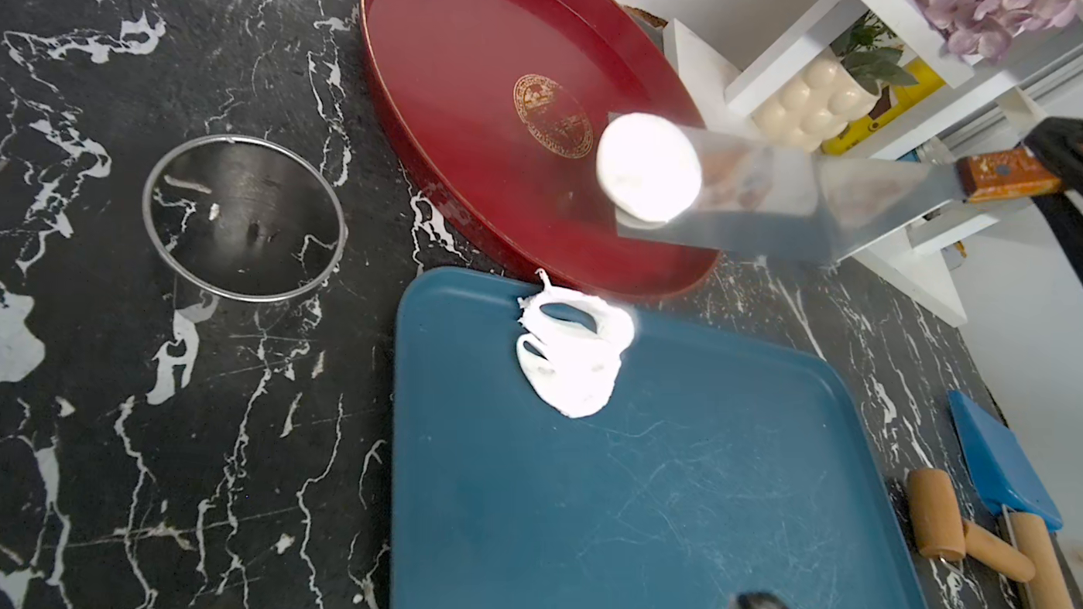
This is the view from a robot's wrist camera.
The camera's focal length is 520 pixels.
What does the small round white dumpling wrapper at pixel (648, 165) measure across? Approx. 6.0 cm
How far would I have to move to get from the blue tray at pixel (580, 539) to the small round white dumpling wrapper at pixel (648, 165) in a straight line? Approx. 18.2 cm
